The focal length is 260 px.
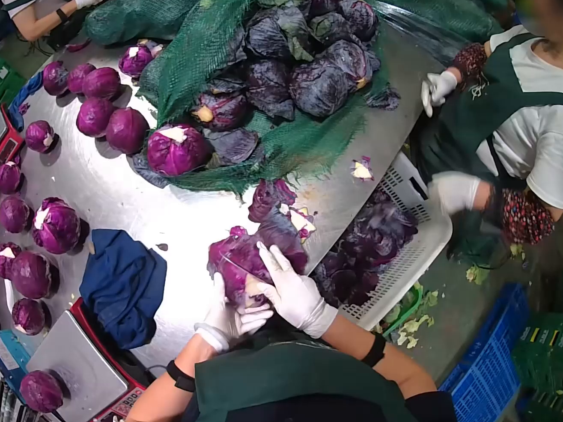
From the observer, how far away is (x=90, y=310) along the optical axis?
1.500 ft

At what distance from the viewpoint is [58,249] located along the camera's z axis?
427 mm

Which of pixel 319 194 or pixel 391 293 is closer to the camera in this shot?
pixel 319 194

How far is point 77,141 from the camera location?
0.567 meters

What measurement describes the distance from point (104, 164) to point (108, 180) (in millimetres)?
50

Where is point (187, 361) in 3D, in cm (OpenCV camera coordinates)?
(-14.1, 24.3, 35.3)

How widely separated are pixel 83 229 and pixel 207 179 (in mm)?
350

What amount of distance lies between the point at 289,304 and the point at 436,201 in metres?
0.400

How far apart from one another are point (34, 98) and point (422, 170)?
4.723 feet

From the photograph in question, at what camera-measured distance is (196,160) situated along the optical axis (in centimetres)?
50.5

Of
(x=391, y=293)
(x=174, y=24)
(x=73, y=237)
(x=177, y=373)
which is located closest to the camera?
(x=177, y=373)

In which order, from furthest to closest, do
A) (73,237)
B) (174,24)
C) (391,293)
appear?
(391,293)
(174,24)
(73,237)

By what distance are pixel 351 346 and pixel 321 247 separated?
244 mm

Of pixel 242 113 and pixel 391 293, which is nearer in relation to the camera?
pixel 242 113

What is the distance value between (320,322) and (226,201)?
32.9cm

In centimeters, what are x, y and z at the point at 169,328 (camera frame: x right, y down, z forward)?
(-23.8, 26.1, 50.0)

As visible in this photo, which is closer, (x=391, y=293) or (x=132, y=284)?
(x=132, y=284)

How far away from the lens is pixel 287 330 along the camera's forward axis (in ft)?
1.604

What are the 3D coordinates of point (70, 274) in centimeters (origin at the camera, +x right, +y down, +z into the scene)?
(-52.8, 16.3, 49.5)

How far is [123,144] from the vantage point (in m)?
0.491

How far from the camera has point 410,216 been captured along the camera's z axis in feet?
3.193

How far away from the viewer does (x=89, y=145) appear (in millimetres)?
568

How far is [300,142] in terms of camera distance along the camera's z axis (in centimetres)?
57.5
